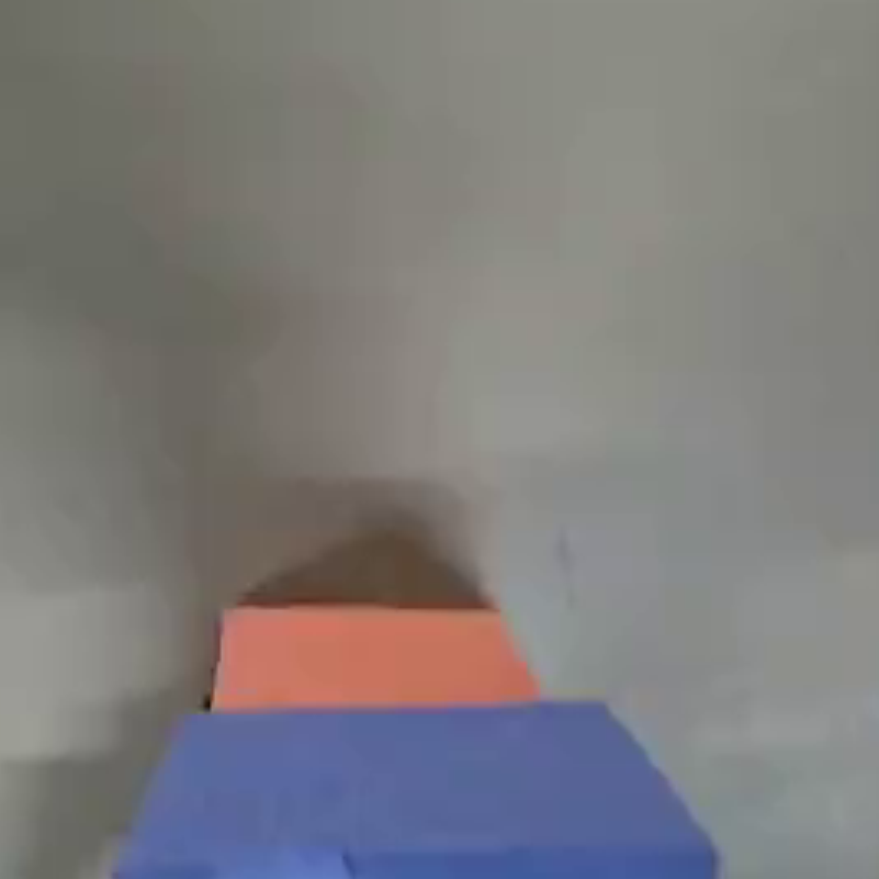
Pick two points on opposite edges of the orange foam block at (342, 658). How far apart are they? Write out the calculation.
Actual size: about 5.4 cm
Edge pixels: (218, 658), (521, 658)
Size in pixels = 521 - 218 = 303 px
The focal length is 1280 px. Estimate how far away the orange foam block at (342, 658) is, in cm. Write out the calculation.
Depth = focal length * actual size / size in pixels = 1280 * 5.4 / 303 = 22.8 cm
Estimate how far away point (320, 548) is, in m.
0.273
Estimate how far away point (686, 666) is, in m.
0.291
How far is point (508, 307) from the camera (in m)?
0.269
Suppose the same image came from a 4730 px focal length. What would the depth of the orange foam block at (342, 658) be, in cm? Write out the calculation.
Depth = focal length * actual size / size in pixels = 4730 * 5.4 / 303 = 84.3 cm
